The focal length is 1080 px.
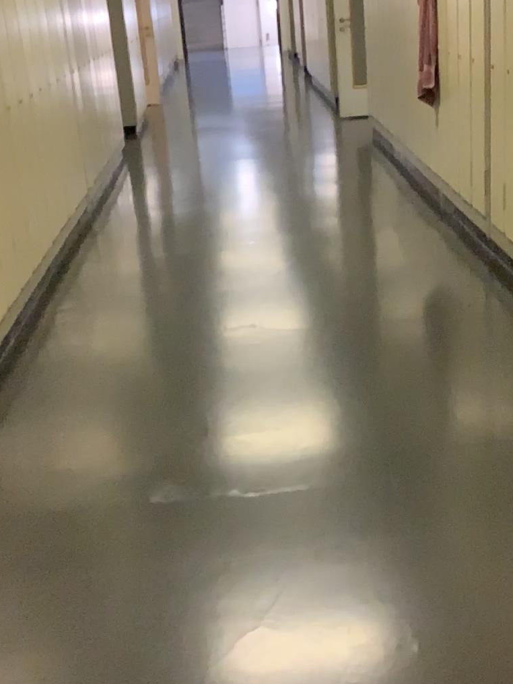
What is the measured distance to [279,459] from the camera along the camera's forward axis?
136 inches

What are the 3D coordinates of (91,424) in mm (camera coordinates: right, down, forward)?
(-582, 293, 3858)

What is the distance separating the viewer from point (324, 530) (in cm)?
298

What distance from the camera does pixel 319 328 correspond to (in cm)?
462

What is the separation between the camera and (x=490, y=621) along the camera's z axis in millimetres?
2479

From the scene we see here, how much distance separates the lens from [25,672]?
2.47m

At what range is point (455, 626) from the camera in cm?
248

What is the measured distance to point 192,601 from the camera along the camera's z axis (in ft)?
8.85

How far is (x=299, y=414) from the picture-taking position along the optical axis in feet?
12.4

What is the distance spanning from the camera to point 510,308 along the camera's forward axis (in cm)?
464

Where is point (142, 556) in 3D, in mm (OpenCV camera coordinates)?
(-310, 582, 2944)
